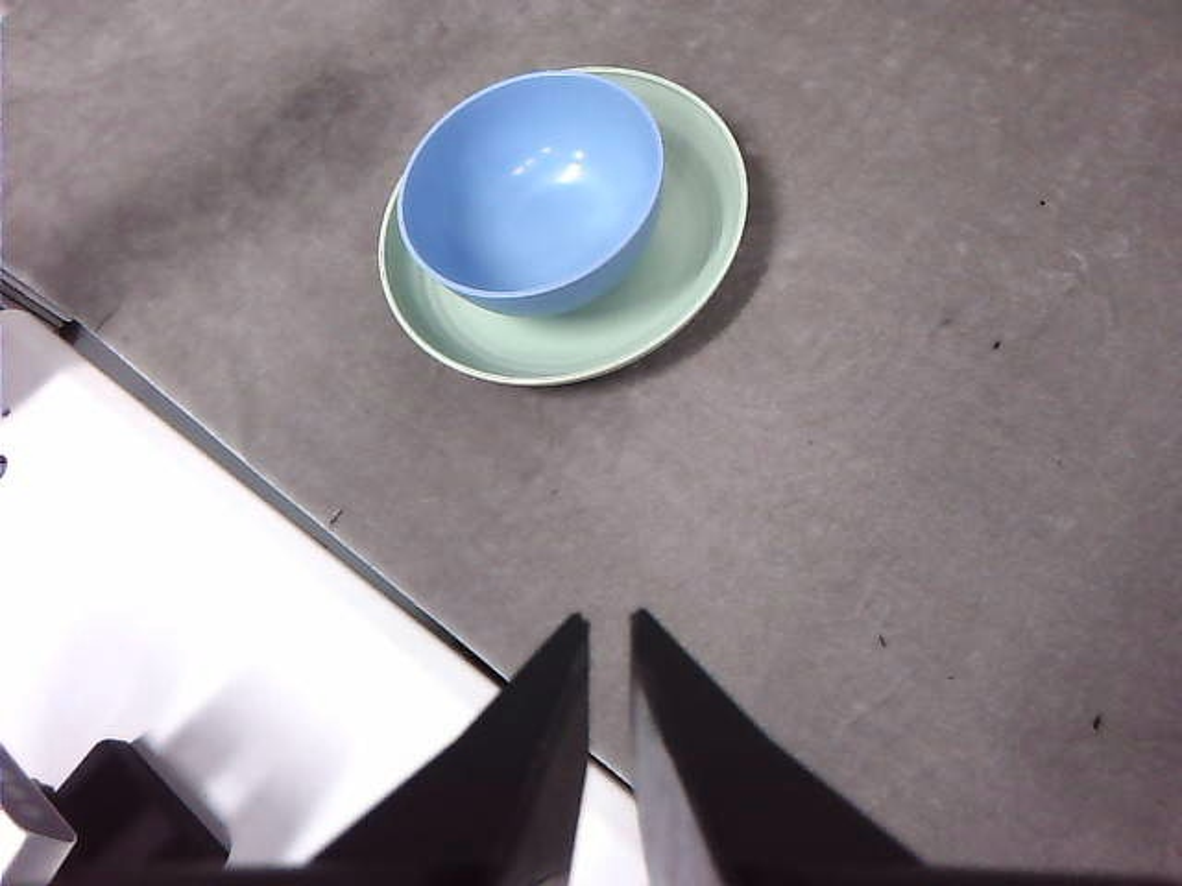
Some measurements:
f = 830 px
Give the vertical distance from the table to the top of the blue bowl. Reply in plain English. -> It reaches 55mm.
